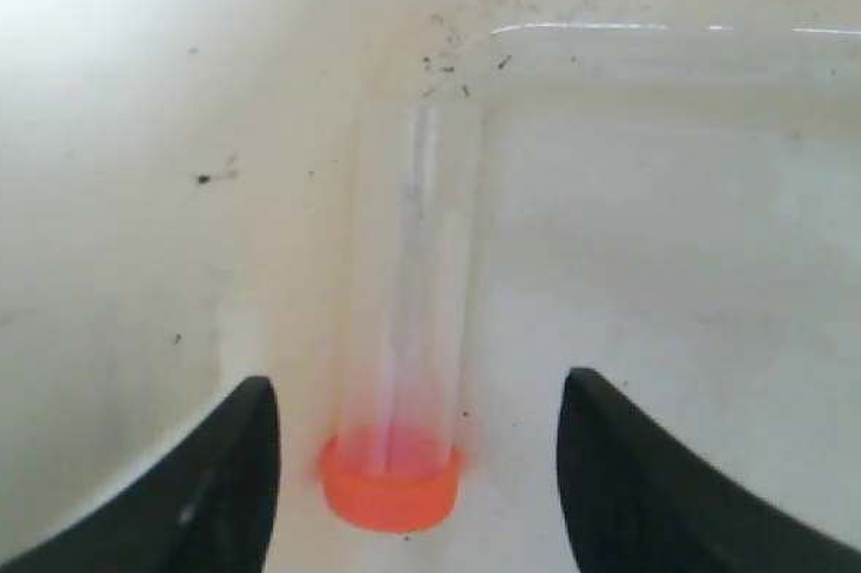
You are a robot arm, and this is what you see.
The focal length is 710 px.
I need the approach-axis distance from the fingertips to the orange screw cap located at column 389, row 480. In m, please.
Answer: 0.041
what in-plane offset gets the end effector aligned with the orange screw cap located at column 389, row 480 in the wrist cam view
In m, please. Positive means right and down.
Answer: -0.006, 0.046
